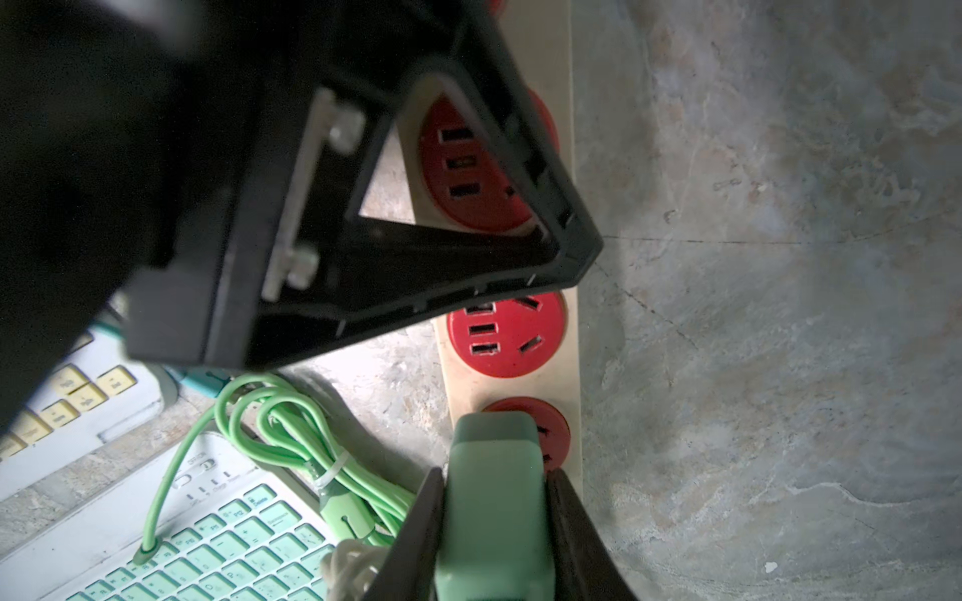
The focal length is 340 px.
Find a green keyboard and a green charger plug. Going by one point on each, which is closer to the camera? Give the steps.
Green keyboard: pixel (248, 554), depth ≈ 17.3 cm
Green charger plug: pixel (496, 562), depth ≈ 7.0 cm
Comparison: 7.0 < 17.3
Answer: green charger plug
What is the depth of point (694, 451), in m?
0.17
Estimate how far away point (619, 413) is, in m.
0.16
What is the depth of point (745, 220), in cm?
12.8
